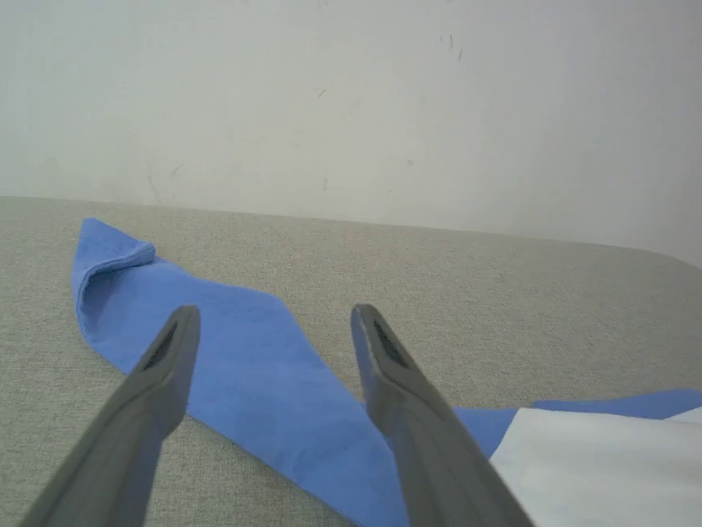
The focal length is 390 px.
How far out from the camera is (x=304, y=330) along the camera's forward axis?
0.27 metres

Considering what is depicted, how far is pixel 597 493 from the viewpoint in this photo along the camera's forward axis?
20.2 cm

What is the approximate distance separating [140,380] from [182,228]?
12.66 inches

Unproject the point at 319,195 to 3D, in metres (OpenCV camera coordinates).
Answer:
(-0.052, -0.108, 0.622)

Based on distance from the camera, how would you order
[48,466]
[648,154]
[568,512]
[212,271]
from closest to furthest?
[48,466], [568,512], [212,271], [648,154]

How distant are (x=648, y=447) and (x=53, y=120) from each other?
0.68 metres

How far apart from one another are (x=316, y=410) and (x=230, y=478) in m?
0.05

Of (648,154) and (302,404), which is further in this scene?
(648,154)

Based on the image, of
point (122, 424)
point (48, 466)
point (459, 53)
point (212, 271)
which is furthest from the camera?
point (459, 53)

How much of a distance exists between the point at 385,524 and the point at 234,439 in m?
0.08

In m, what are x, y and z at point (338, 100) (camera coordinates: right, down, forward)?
(-0.019, -0.229, 0.545)

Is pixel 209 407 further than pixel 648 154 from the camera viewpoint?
No

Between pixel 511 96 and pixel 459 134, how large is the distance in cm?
8.5

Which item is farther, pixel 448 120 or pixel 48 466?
pixel 448 120

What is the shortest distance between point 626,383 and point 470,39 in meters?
0.46

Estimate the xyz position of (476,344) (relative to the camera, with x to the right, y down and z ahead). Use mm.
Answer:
(89, 59, 297)

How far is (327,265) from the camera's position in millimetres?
350

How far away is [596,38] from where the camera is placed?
22.83 inches

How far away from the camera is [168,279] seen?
0.884ft

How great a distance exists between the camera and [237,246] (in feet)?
1.15

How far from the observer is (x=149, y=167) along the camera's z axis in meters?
0.53

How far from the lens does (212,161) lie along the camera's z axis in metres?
0.55

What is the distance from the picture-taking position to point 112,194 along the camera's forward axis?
539 mm
